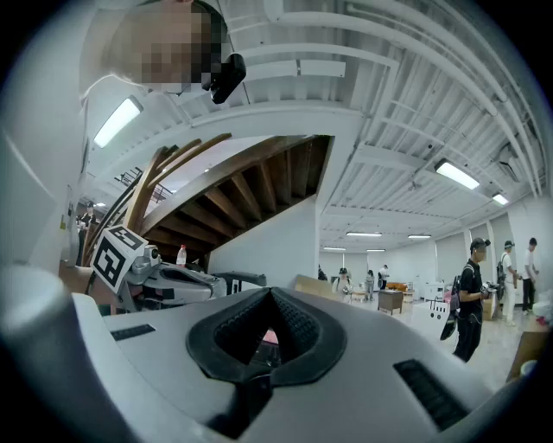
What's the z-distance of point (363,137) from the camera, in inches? About 34.7 in.
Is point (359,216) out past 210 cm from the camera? Yes.
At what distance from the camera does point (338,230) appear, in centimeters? About 424.3 cm.
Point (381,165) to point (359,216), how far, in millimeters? About 1698 mm.
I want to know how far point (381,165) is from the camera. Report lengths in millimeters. About 1205 mm.
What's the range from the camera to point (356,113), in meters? About 0.731 m.
